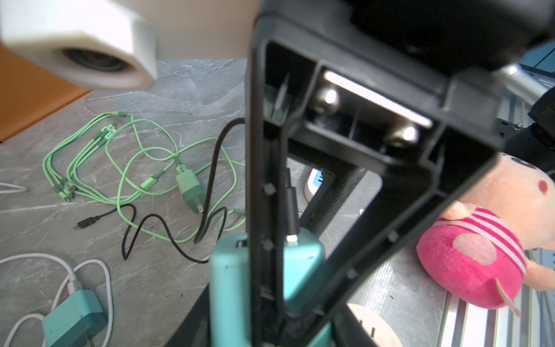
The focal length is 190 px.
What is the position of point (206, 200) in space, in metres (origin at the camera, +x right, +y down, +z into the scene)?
(-0.098, 0.043, 0.292)

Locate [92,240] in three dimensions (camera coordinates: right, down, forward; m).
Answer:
(-0.249, 0.093, 0.270)

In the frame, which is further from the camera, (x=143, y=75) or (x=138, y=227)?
(x=138, y=227)

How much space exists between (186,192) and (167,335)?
0.153 metres

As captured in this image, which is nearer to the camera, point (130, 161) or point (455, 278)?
point (455, 278)

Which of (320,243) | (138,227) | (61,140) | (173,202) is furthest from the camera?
(61,140)

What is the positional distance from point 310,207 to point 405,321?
23.3 cm

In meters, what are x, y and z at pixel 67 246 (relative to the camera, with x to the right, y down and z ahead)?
(-0.280, 0.099, 0.267)

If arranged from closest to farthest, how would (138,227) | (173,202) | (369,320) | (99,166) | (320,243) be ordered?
(320,243), (369,320), (138,227), (173,202), (99,166)

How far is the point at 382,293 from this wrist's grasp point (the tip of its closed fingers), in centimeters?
21.7

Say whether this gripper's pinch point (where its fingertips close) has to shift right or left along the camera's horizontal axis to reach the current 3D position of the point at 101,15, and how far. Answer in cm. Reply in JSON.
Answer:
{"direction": "left", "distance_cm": 4.8}

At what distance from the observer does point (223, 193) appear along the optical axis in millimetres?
306

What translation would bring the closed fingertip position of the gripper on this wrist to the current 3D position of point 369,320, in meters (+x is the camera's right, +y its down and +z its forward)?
(0.101, 0.095, 0.106)

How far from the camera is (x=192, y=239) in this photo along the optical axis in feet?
0.887

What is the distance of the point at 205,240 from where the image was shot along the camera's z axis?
270 mm

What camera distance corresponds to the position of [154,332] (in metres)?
0.220

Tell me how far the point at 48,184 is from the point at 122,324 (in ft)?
0.836

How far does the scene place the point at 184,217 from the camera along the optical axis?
28.7 centimetres

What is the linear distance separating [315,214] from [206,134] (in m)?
0.318

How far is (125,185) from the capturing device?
0.313 m

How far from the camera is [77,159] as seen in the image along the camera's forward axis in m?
0.331

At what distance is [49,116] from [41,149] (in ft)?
0.281

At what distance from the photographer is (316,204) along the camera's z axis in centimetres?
9.8

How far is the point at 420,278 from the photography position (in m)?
0.246

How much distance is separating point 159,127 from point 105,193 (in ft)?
0.450

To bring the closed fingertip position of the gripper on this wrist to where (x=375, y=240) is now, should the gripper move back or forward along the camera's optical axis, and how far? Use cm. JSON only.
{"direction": "back", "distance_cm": 4.2}

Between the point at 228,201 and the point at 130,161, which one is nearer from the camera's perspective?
the point at 228,201
